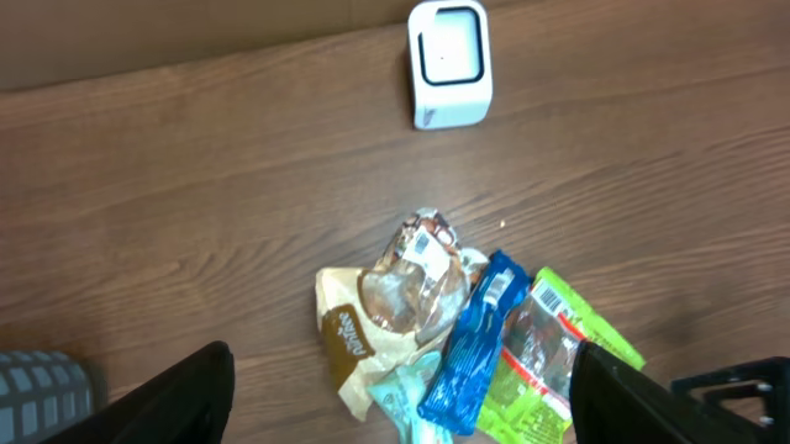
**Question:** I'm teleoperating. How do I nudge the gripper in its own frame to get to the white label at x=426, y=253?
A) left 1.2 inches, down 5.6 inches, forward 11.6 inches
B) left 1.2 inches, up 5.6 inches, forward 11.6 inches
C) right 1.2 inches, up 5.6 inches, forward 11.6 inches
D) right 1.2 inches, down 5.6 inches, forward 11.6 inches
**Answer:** D

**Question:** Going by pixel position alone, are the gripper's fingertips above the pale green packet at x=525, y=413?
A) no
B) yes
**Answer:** B

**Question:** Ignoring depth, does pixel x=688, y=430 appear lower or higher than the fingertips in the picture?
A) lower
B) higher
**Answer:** A

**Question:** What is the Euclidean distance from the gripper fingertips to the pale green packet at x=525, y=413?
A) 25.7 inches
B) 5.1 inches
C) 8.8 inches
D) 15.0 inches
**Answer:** D

